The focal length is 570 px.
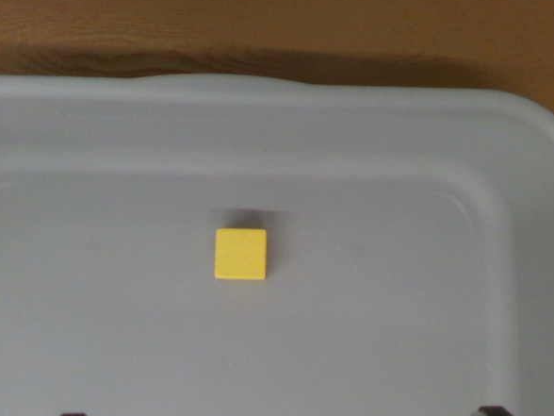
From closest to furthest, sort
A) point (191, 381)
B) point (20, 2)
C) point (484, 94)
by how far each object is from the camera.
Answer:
point (484, 94) < point (191, 381) < point (20, 2)

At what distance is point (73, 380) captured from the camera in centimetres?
52.5

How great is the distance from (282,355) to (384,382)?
0.323ft

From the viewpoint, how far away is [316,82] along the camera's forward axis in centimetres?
57.7

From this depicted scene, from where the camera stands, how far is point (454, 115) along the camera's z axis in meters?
0.454

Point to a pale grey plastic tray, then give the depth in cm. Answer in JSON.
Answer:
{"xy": [508, 174], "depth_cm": 51.5}

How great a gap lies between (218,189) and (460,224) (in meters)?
0.236

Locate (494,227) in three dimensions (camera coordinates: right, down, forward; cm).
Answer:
(20.7, 1.9, 54.9)

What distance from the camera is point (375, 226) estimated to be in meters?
0.551

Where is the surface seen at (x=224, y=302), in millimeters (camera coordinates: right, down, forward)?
(-49, 88, 538)

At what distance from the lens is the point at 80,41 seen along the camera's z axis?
574 millimetres

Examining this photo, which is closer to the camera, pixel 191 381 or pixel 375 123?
pixel 375 123

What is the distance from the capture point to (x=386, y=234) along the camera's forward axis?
1.807ft

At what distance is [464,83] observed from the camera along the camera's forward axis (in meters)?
0.580

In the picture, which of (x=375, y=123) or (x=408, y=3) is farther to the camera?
(x=408, y=3)

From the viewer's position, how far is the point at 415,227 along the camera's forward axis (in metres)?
0.552

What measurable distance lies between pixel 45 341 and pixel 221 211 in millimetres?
198

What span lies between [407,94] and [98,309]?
33.3 cm
